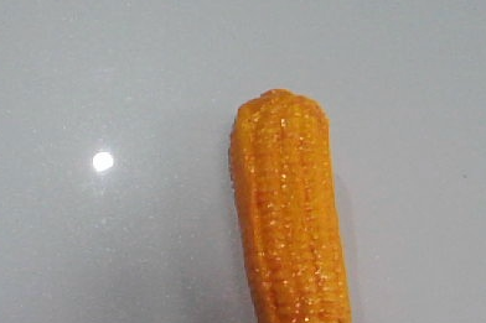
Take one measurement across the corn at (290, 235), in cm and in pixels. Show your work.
Physical span ≈ 4.0 cm
Edges: (241, 241), (337, 230)
Span in pixels = √((337 - 241)² + (241 - 230)²) = 97 px
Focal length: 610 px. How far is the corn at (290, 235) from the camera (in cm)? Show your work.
Distance from the camera = focal length × physical span / span in pixels = 610 × 4.0 / 97 = 25.2 cm
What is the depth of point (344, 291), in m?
0.247
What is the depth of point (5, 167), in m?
0.327
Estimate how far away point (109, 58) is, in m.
0.348
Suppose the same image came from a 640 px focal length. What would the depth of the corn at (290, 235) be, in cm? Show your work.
Distance from the camera = focal length × physical span / span in pixels = 640 × 4.0 / 97 = 26.4 cm
